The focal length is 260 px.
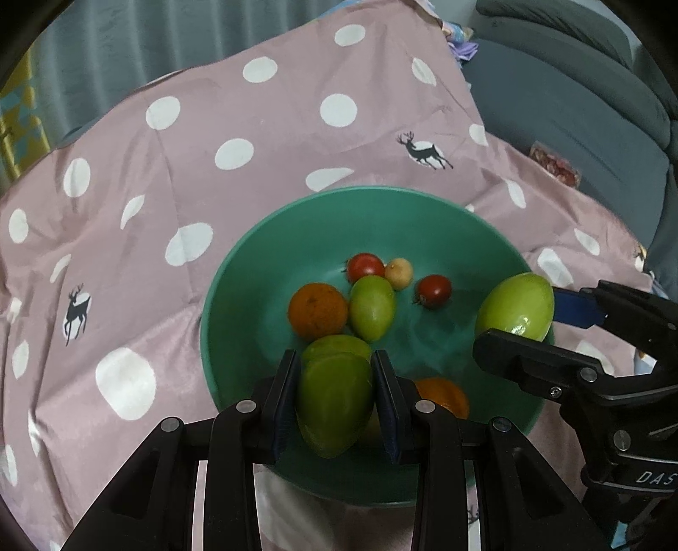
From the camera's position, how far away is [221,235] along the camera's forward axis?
28.0 cm

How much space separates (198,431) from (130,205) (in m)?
0.44

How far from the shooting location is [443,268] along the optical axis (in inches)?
8.45

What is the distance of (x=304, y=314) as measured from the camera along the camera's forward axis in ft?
0.58

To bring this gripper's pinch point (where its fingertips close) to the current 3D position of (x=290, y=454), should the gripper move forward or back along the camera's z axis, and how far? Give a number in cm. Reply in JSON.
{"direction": "back", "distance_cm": 2.8}

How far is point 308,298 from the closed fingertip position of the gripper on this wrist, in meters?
0.06

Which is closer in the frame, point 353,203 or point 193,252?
point 353,203

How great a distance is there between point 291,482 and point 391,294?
0.472 feet

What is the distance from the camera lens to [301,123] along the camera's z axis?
394 mm

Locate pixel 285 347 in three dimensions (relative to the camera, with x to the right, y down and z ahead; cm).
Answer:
(-3.8, 4.3, 18.9)

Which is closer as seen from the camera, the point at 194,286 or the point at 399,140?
the point at 194,286

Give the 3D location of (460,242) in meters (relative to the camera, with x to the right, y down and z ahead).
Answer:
(0.099, -0.037, 0.190)

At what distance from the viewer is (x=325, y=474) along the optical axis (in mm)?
94

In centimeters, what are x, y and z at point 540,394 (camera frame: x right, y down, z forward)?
(7.0, 3.6, 6.4)

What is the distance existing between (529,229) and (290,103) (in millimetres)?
454

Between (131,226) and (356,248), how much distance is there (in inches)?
13.52

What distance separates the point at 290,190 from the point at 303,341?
0.22 m

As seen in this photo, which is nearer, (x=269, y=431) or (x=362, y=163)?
(x=269, y=431)

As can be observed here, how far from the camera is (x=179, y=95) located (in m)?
0.31

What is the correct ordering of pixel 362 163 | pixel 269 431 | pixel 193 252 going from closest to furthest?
pixel 269 431, pixel 193 252, pixel 362 163

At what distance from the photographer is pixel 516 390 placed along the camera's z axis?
118 millimetres

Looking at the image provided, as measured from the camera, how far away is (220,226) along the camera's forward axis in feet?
0.95

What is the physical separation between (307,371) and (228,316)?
73 millimetres

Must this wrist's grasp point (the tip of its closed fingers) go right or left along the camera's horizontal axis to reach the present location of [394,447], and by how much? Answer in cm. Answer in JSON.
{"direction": "right", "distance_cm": 1.8}

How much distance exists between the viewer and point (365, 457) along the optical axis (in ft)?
0.40

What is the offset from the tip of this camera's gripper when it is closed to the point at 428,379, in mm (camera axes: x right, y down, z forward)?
(57, 21, 17)

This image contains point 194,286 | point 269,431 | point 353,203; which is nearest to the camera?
point 269,431
